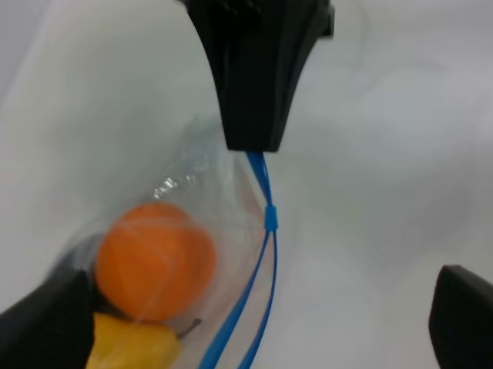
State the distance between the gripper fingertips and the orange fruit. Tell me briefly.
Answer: 19.3 centimetres in a straight line.
